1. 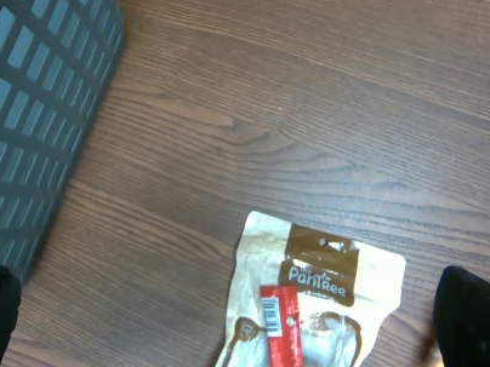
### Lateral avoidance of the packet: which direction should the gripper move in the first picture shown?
left

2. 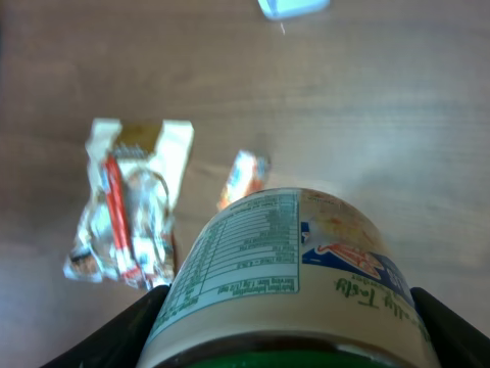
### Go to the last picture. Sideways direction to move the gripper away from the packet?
right

